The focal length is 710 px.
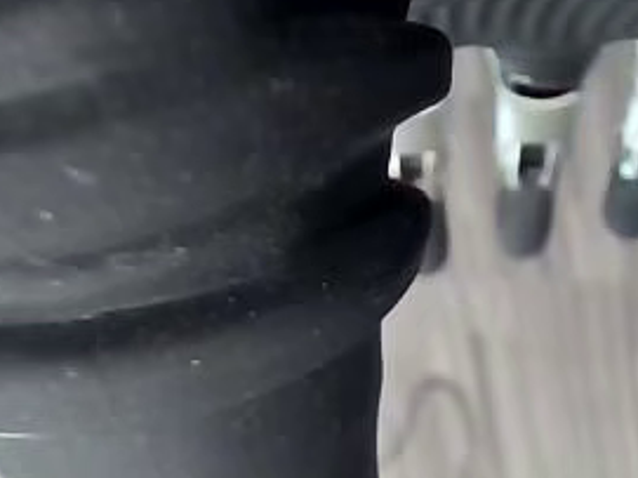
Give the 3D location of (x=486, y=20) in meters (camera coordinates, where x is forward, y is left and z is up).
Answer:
(0.090, -0.021, 0.028)

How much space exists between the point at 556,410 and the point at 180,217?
103.1 centimetres

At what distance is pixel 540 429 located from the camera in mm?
1032

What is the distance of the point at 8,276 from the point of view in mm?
58

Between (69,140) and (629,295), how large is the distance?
34.30 inches

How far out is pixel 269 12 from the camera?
51 millimetres

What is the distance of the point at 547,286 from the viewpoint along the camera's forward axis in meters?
0.936

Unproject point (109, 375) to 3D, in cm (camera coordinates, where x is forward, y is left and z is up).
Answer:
(5.8, 1.6, -1.1)

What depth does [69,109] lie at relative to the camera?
0.050 m

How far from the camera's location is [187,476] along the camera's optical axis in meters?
0.064

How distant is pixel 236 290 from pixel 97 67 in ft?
0.063

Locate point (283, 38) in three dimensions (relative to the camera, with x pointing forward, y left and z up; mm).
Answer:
(52, 2, 14)

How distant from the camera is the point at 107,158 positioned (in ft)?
0.166

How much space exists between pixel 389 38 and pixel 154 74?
2.1 cm

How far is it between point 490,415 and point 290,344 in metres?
1.134

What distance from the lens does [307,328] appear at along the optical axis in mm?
62

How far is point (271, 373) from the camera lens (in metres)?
0.062
